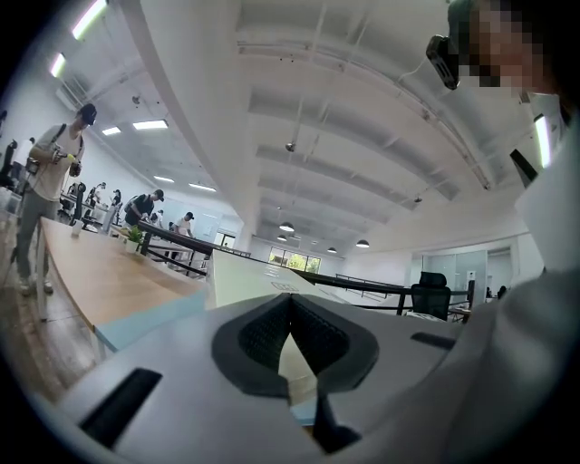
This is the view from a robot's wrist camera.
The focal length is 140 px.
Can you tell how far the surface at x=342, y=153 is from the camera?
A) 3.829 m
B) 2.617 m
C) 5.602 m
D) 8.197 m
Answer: B)
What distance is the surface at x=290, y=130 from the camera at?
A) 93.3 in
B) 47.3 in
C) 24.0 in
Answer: A)
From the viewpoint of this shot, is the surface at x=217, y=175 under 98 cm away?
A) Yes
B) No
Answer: B)
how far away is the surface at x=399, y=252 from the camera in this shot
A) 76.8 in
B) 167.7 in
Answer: B)
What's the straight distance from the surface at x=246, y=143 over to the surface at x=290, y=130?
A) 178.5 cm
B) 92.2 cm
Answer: B)
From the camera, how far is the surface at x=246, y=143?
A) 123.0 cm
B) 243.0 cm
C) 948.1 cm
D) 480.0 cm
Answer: B)
